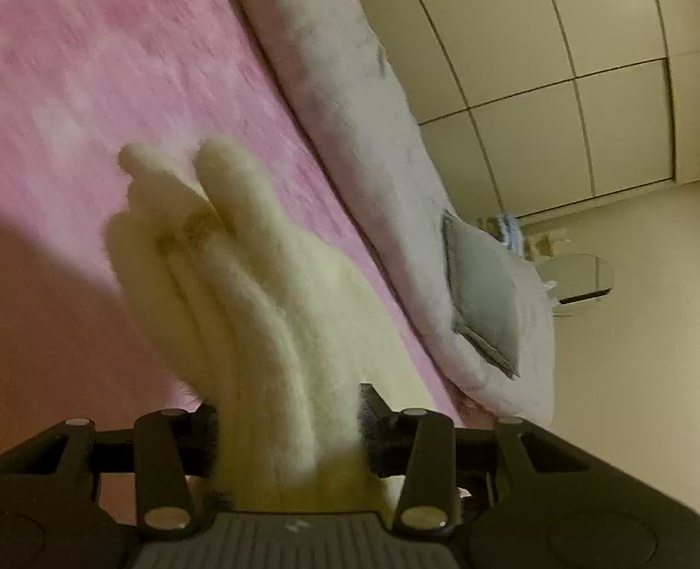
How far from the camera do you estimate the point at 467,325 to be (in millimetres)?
1197

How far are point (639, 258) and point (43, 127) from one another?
274.5 cm

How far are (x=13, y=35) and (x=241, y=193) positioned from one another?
25.1 cm

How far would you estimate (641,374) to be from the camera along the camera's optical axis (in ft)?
5.900

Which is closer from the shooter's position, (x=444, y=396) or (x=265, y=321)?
(x=265, y=321)

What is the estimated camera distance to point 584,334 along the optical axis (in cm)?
208.6

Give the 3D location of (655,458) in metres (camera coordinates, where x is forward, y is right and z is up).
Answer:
(1.521, 1.413, -0.759)

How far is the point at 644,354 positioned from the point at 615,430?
43.3 centimetres

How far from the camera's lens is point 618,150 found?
2.179 metres

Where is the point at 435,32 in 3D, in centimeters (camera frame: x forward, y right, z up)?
(182.7, 44.0, 119.7)

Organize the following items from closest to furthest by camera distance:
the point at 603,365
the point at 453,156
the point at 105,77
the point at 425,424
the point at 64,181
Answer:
the point at 425,424 → the point at 64,181 → the point at 105,77 → the point at 603,365 → the point at 453,156

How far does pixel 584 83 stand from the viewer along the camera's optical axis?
1898mm

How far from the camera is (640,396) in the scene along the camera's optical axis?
1735 mm

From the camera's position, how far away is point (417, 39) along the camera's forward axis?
1.867m

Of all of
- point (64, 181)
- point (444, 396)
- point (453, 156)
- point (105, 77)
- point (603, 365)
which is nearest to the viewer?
point (64, 181)

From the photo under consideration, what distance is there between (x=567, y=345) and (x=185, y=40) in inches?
86.94

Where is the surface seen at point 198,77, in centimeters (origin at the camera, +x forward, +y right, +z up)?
(47.1, -17.8, 25.4)

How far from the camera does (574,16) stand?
1.619 meters

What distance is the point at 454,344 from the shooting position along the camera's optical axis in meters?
1.182

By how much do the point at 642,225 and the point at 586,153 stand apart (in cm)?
58.4

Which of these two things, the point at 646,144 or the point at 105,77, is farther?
the point at 646,144

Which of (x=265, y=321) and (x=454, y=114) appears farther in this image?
(x=454, y=114)
